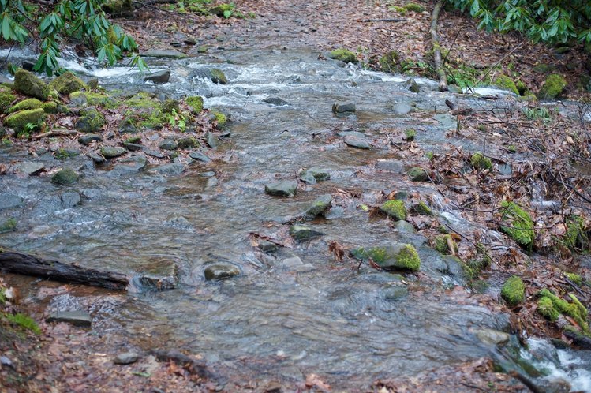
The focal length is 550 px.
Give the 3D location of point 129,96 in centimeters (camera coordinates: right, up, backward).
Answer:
(-260, 157, -865)

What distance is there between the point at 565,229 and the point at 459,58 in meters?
8.19

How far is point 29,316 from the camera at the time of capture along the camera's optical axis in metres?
3.76

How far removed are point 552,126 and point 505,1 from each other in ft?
17.2

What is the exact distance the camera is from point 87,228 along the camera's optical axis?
518 centimetres

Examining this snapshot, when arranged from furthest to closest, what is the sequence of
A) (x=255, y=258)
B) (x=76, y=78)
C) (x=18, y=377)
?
(x=76, y=78) → (x=255, y=258) → (x=18, y=377)

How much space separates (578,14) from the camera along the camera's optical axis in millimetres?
12131

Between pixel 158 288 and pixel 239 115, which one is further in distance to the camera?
pixel 239 115

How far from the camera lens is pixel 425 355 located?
3.74 m

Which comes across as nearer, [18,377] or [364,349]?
[18,377]

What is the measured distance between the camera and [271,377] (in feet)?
11.2

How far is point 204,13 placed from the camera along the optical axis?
49.7 ft

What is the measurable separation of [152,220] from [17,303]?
173 cm

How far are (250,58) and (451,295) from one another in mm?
8934

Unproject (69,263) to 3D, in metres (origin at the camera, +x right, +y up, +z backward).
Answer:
(-1.77, -0.53, -4.35)

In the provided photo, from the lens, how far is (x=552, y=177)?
683 cm

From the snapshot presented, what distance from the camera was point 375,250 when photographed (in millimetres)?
4863

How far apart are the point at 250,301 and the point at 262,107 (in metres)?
5.52

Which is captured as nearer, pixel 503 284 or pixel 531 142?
pixel 503 284

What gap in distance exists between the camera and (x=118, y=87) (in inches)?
374

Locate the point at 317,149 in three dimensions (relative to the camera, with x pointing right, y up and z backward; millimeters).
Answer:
(304, 646, -7601)

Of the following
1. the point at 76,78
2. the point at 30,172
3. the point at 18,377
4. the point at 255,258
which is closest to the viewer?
the point at 18,377

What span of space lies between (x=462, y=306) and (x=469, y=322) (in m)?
0.24
